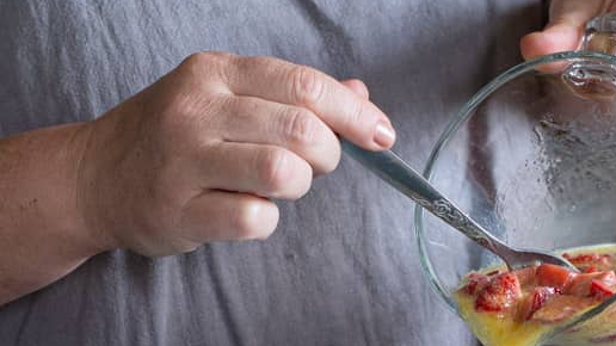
What's the depth of the glass measuring jug in this frame in inches?
Answer:
37.1
which is deeper the metal spoon or the point at [320, 29]
Answer:
point at [320, 29]
Estimate the true distance between the glass measuring jug @ [605, 221] and the metal spoon @ [444, 207]. Answer in inches.
Answer:
4.8
